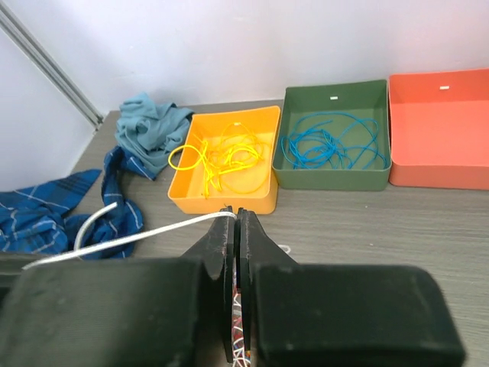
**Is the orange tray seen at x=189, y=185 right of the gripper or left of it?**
left

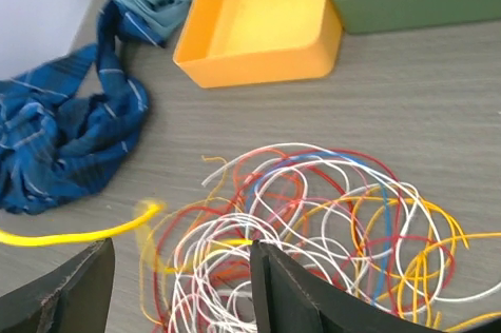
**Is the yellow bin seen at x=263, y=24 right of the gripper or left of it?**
right

